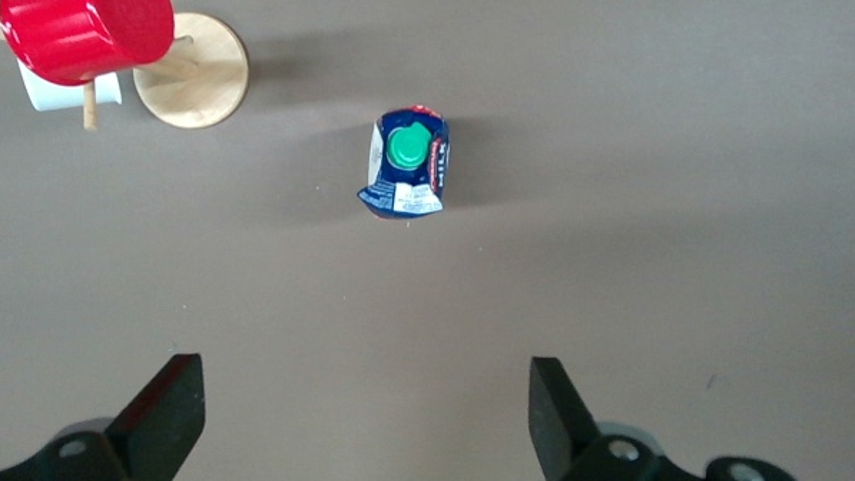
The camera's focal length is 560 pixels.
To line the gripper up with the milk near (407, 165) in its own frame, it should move 1.5 cm to the right and 5.1 cm up.
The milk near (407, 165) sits 27.0 cm from the gripper's fingertips.
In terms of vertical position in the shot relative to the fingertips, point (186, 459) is further down.
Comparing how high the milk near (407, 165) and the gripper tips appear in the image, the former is higher.
